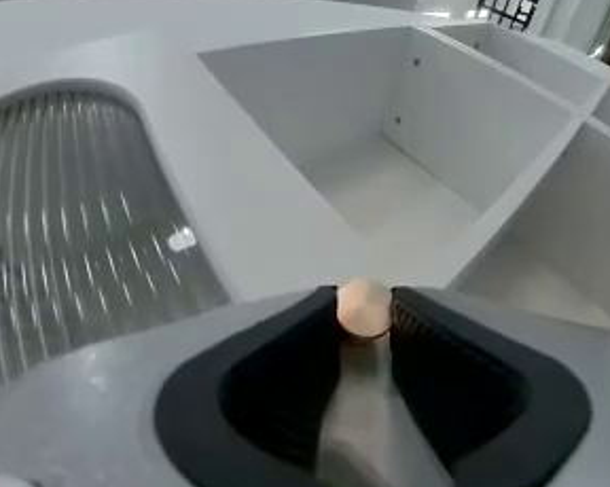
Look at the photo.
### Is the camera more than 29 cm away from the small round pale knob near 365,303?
no

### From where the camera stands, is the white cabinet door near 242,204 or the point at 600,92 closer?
The white cabinet door near 242,204.

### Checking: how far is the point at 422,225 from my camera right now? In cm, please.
It's roughly 50.7 cm from the lens.

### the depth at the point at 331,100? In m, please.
About 0.471 m.

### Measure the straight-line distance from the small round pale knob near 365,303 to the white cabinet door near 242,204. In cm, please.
Close to 8.4 cm.

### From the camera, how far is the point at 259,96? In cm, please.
Estimated at 39.0 cm.

